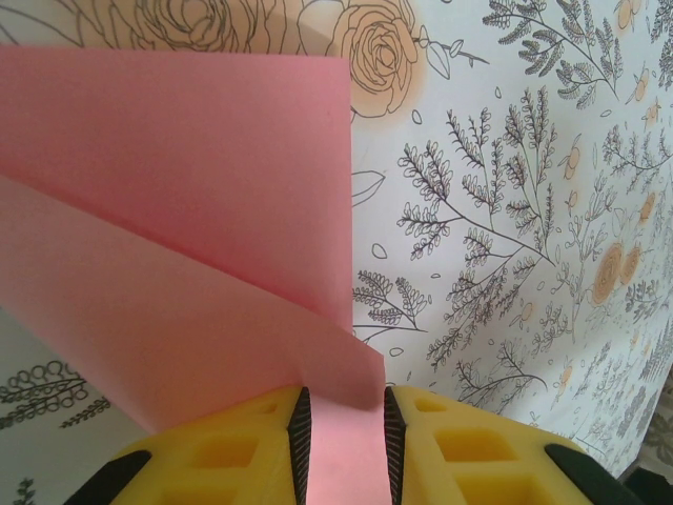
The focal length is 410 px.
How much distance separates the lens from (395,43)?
0.097 meters

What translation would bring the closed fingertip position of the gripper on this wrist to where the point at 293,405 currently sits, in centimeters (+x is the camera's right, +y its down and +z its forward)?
(-1.1, -0.5, -1.4)

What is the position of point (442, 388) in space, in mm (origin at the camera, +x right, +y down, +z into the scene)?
(39, 52, 156)

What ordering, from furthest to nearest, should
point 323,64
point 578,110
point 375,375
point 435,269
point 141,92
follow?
point 578,110 > point 435,269 > point 375,375 > point 323,64 > point 141,92

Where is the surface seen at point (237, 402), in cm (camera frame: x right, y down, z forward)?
(-2.1, 3.1, 8.4)

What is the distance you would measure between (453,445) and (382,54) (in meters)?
0.084

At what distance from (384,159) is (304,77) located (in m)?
0.033

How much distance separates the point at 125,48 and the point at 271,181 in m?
0.032

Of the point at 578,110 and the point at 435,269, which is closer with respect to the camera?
the point at 435,269

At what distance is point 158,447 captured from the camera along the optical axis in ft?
0.211

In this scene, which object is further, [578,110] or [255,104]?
[578,110]

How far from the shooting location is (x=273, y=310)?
8.4cm

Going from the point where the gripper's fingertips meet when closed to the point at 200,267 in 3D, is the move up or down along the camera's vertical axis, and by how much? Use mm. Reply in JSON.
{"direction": "up", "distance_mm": 32}

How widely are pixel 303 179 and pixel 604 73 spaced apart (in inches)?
6.19

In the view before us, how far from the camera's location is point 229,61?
71 mm

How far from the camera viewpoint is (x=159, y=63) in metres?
0.065

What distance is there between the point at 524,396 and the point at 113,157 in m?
0.219

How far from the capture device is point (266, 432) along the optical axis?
6.8 cm

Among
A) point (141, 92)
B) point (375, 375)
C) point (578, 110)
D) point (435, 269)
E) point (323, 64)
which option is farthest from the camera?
point (578, 110)

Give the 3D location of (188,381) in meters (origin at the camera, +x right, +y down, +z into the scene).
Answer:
(-0.029, 0.024, 0.078)

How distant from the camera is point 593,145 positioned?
0.598 feet

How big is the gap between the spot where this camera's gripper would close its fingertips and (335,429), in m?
0.017

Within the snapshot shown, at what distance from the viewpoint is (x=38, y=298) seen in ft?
0.200

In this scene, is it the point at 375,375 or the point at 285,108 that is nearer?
the point at 285,108

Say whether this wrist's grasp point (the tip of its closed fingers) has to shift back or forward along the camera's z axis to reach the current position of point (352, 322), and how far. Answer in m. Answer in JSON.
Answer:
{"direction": "forward", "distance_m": 0.020}

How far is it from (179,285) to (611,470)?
1.746ft

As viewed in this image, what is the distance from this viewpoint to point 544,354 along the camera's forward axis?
0.702ft
